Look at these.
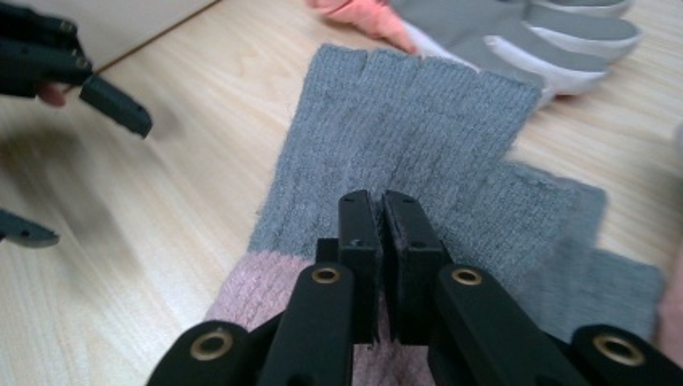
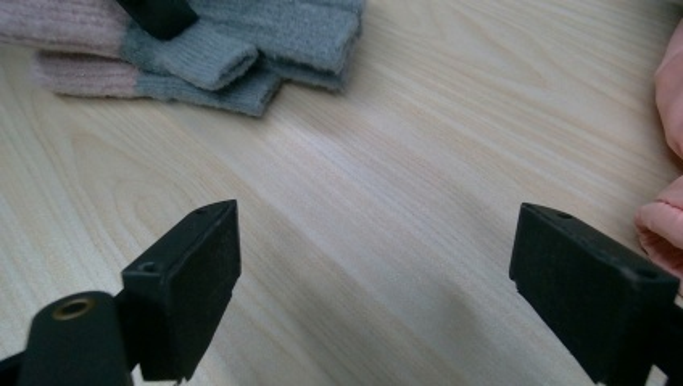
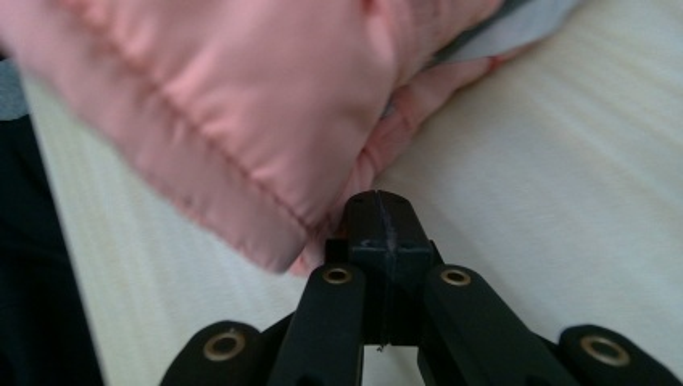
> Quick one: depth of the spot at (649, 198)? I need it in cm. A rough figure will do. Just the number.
11
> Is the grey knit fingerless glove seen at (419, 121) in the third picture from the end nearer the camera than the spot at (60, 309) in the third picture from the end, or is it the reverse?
grey knit fingerless glove seen at (419, 121) in the third picture from the end
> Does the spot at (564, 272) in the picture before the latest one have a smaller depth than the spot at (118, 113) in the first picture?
Yes.
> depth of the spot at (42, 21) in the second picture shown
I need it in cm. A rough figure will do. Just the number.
14
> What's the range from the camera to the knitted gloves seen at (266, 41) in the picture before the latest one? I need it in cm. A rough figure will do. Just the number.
15
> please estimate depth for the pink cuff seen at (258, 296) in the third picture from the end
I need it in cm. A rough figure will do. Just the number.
12
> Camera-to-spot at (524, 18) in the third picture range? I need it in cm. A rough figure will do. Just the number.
14
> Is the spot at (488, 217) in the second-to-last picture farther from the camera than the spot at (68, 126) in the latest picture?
No.
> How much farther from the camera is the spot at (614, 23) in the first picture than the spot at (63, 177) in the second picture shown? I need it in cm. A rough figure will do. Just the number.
6
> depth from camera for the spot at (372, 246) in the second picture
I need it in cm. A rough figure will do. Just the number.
13
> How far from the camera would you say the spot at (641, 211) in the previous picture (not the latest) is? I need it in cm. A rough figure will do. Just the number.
12
